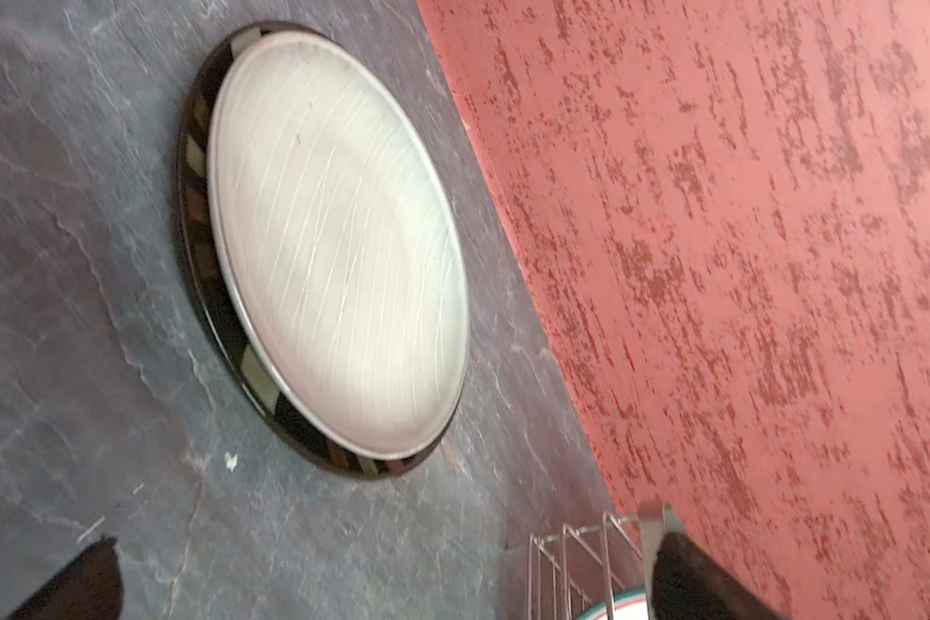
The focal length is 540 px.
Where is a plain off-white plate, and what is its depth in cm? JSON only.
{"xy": [326, 201], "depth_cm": 28.4}
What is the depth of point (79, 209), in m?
0.191
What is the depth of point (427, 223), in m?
0.343
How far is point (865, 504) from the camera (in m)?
0.520
